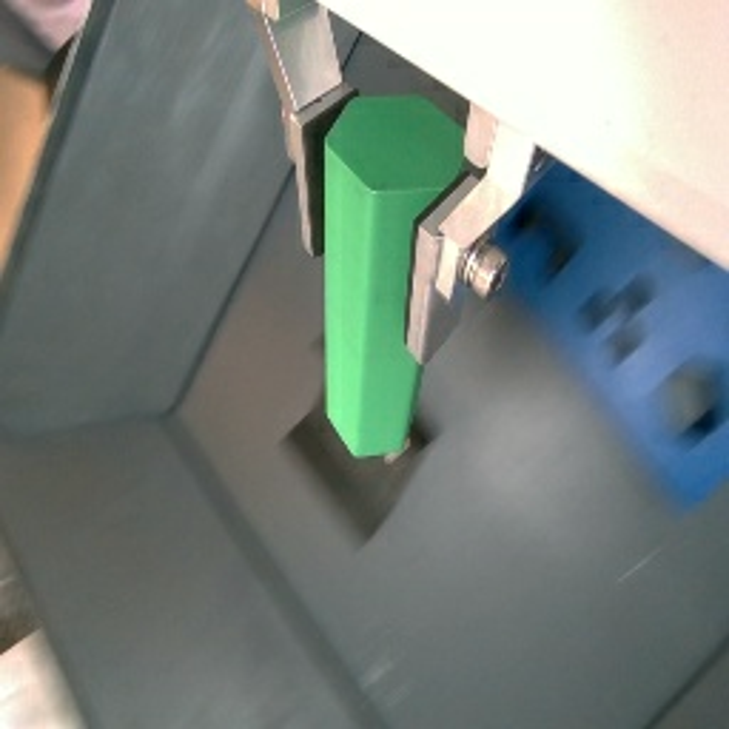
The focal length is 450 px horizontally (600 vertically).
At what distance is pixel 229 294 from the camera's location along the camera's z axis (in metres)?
0.55

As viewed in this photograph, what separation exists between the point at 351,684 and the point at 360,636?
0.04m

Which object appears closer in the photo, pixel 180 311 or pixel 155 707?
pixel 155 707

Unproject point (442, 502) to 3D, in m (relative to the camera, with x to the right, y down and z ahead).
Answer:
(0.086, 0.103, 0.441)

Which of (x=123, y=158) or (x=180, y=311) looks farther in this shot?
(x=180, y=311)

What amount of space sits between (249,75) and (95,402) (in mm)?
355

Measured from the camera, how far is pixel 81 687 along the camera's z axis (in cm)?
44.7

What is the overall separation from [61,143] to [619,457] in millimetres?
594

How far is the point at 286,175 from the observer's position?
1.659 feet

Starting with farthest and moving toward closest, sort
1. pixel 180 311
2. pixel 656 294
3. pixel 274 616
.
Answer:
pixel 180 311
pixel 274 616
pixel 656 294

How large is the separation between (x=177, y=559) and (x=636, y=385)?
0.48 metres

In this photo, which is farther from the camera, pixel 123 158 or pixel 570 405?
pixel 123 158

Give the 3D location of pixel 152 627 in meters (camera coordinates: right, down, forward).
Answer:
(-0.221, 0.214, 0.477)

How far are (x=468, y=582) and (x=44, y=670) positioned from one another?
0.44 metres

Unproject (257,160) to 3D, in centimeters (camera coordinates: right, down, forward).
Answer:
(-11.0, -17.0, 49.3)

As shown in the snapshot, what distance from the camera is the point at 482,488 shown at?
42.5cm

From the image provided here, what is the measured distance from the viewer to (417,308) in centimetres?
12.2

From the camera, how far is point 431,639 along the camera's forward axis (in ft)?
1.46

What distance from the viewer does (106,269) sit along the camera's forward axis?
0.50m

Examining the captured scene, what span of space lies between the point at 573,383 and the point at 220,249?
0.39m

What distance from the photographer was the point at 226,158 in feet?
1.59

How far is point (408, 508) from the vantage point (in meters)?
0.46

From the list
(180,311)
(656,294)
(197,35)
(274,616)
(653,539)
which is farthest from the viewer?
(180,311)
